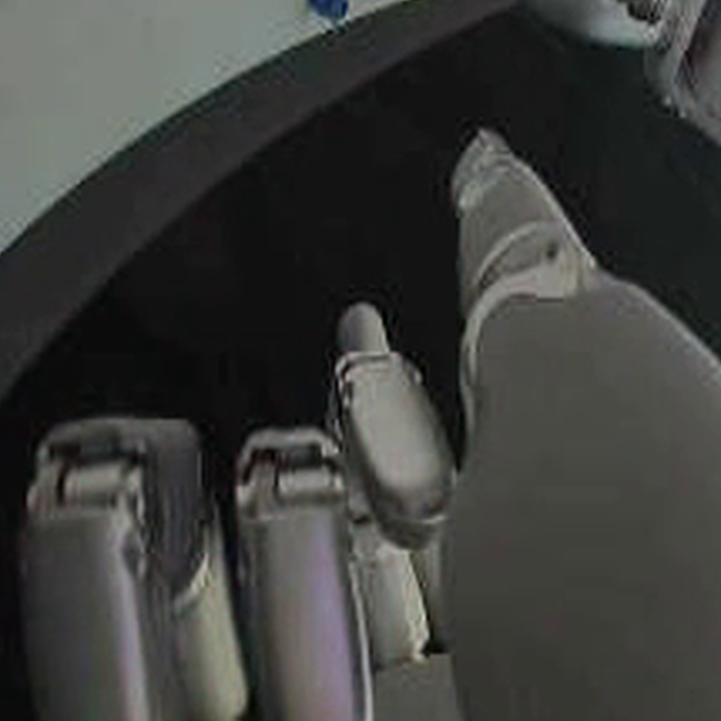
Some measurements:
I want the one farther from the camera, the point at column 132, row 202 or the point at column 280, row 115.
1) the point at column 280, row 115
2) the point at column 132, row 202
1
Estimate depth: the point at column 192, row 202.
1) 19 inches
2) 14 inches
2
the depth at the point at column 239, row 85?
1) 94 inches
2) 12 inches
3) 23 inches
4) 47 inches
2
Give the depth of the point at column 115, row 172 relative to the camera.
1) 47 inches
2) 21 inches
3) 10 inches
3
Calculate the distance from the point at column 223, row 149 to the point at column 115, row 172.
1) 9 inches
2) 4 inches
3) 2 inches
2
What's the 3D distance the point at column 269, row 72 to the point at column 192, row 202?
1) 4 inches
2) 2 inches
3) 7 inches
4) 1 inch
1
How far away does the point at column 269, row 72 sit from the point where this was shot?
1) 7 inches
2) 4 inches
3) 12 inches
3
